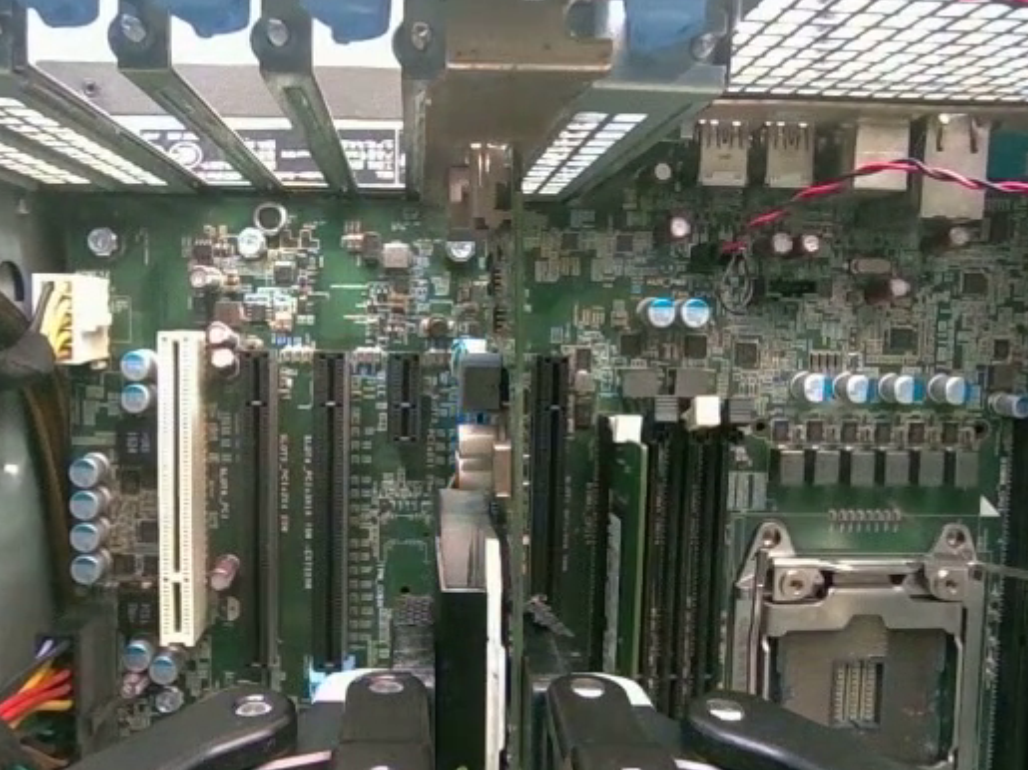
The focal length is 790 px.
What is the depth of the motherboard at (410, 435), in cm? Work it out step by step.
Actual span ≈ 27.4 cm
Opposite edges: (72, 412), (1008, 476)
Span in the image = √((1008 - 72)² + (476 - 412)²) = 938 px
Depth = focal length · actual span / span in the image = 790 · 27.4 / 938 = 23.1 cm
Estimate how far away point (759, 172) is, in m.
0.211
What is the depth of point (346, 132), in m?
0.153
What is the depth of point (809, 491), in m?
0.229
